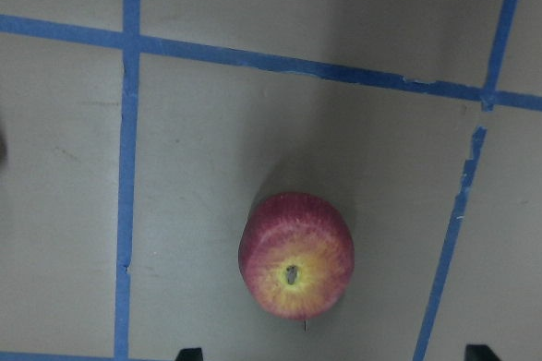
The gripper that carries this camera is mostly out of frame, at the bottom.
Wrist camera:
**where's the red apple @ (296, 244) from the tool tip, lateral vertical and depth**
Should be 1.4 centimetres left, 2.3 centimetres up and 9.2 centimetres forward.

